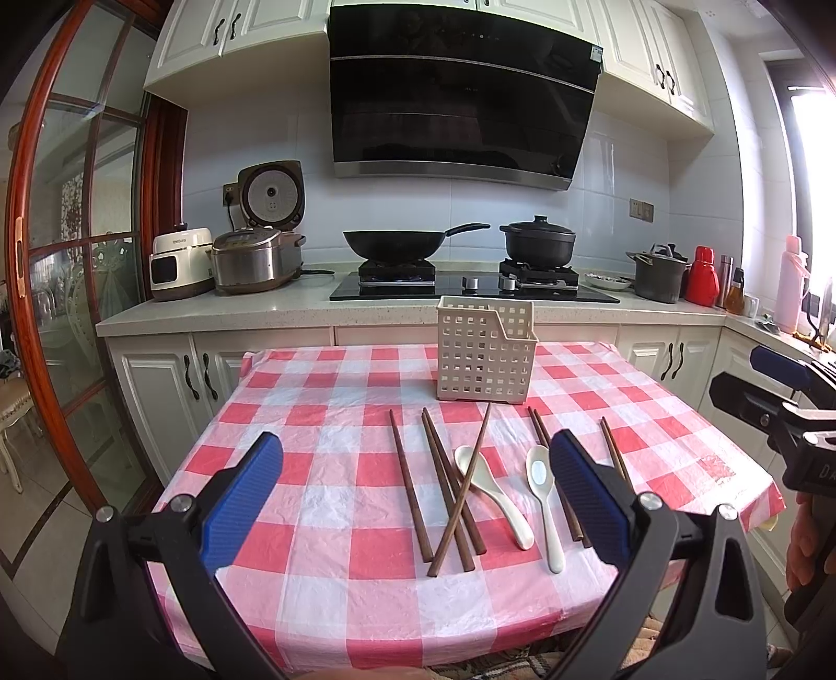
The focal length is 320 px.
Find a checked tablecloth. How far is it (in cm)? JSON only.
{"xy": [324, 502], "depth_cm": 29.5}
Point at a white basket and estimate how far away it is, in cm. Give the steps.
Position in the image: (484, 361)
Endpoints: (437, 347), (534, 353)
Apparent size = sqrt((534 - 437)^2 + (353 - 347)^2) = 97 px
Physical size: about 14.3 cm
Distance from the camera = focal length * physical size / apparent size = 320 * 14.3 / 97 = 47.2 cm
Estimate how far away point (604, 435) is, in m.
0.387
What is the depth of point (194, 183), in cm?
101.5
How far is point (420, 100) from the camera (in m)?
0.821
